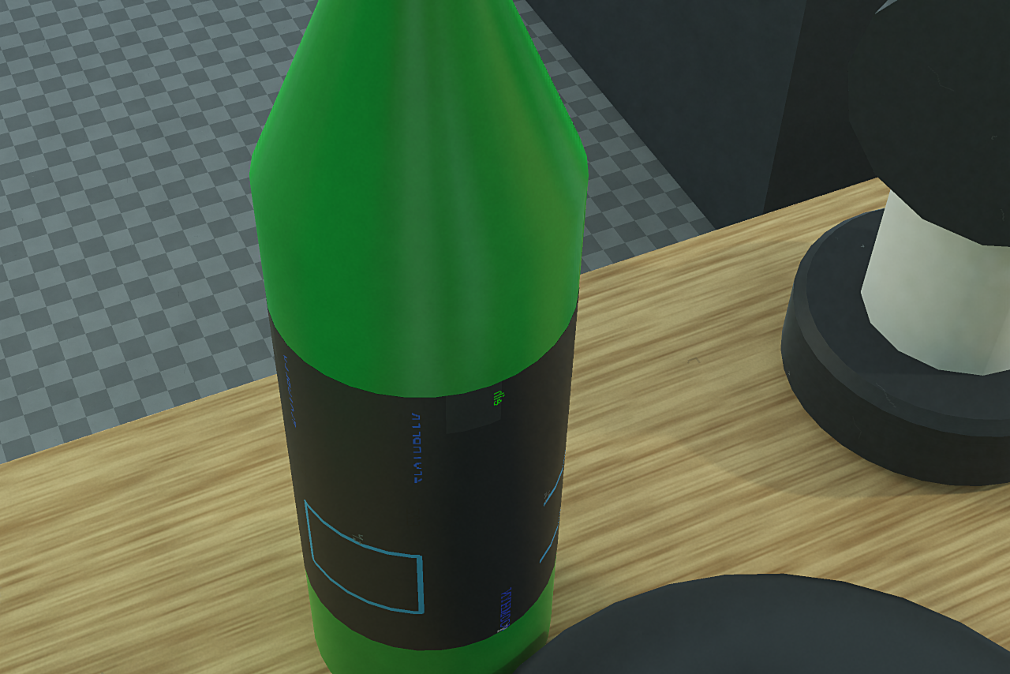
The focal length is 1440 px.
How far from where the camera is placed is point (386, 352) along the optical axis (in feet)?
1.032

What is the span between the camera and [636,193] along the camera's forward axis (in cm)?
155.5

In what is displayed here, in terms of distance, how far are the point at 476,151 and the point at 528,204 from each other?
0.059 ft

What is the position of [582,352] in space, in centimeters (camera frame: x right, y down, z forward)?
(2.9, 0.6, 53.8)

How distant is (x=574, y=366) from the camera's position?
20.97 inches

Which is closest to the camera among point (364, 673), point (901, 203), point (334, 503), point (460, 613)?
point (334, 503)

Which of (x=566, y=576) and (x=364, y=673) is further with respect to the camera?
(x=566, y=576)

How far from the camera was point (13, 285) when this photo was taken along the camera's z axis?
144.1cm

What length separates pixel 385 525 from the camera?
14.28 inches

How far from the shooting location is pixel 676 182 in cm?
156.8

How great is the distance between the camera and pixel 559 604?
463 millimetres

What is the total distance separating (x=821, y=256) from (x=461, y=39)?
10.84 inches

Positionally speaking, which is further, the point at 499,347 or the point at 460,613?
the point at 460,613

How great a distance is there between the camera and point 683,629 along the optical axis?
0.437 metres

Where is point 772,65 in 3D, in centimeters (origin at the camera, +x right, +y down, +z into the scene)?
(24.4, -24.8, 131.3)

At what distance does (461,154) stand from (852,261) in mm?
271

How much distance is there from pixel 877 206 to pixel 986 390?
13.5 centimetres

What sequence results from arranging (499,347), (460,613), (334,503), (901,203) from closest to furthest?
1. (499,347)
2. (334,503)
3. (460,613)
4. (901,203)

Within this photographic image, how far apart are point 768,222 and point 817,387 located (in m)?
0.107

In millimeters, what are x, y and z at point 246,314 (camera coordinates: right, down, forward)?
(-255, -22, 1421)

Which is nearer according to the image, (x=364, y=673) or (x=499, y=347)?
(x=499, y=347)

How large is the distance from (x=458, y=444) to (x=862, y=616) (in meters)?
0.167

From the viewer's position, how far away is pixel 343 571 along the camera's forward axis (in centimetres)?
38.8
